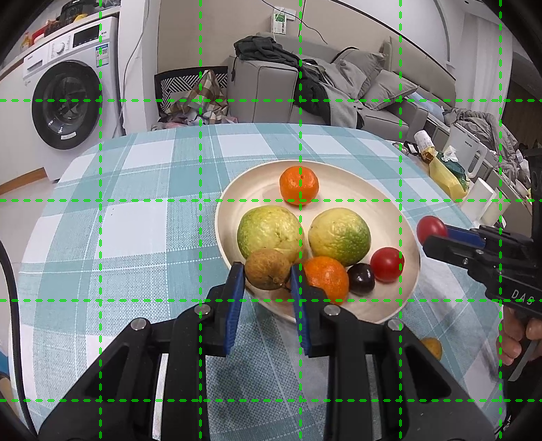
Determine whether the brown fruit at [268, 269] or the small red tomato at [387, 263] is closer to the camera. The brown fruit
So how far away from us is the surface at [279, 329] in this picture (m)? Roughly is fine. 0.14 metres
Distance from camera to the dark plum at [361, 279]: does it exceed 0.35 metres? No
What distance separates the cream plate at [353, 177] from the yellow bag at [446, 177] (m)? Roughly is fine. 0.50 metres
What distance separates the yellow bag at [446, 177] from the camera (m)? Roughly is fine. 0.48 metres
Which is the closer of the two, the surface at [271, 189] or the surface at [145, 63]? The surface at [271, 189]
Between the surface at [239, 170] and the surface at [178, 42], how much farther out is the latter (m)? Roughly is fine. 0.67 metres
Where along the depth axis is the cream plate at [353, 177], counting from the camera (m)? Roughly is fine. 0.25 metres
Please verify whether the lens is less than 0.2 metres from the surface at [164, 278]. Yes
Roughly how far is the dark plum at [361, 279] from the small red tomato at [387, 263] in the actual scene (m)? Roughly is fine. 0.03 metres
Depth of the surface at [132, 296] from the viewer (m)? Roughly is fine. 0.13 metres
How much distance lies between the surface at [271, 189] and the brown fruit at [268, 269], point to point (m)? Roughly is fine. 0.13 metres
